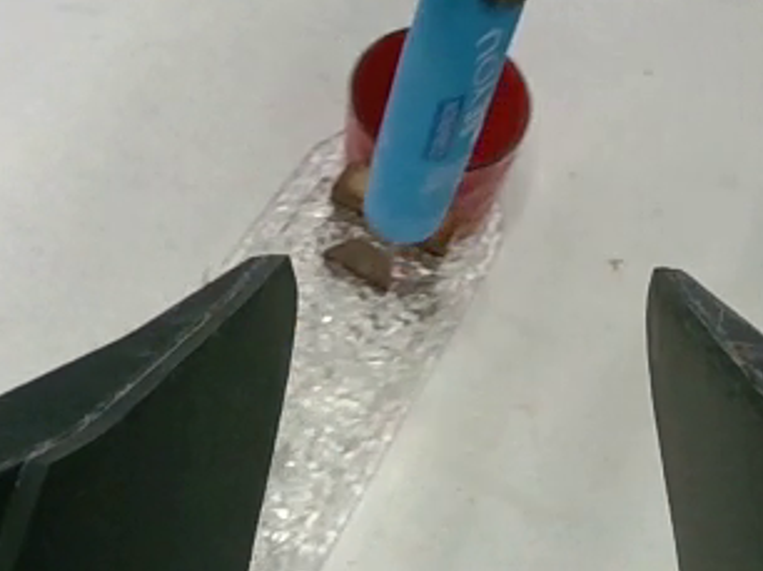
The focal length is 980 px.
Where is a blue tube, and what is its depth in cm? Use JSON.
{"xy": [457, 48], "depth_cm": 25.5}
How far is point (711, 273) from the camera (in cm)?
55.4
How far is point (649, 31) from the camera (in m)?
0.65
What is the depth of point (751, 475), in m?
0.09
